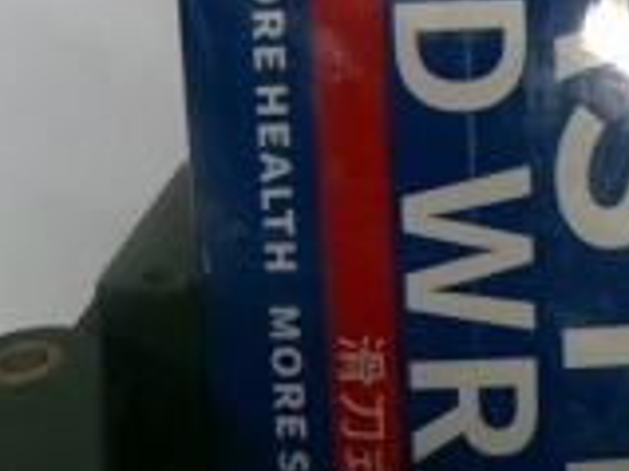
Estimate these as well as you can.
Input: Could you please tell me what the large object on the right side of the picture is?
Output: It appears to be a blue box with a red stripe and large pale lettering.
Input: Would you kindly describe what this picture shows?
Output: A close view shows a glossy blue package with a red stripe and printed text turned sideways, next to a dark green object against a pale grey background.
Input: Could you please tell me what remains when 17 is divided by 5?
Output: A remainder of 2
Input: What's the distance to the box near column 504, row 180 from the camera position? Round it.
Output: ~3 in
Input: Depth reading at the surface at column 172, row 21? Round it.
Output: ~6 in
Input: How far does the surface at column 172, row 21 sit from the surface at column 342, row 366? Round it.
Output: ~4 in
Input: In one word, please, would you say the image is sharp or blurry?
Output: Blurry
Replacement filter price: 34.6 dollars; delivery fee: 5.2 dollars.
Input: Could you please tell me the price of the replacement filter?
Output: The replacement filter costs 34.6 dollars.
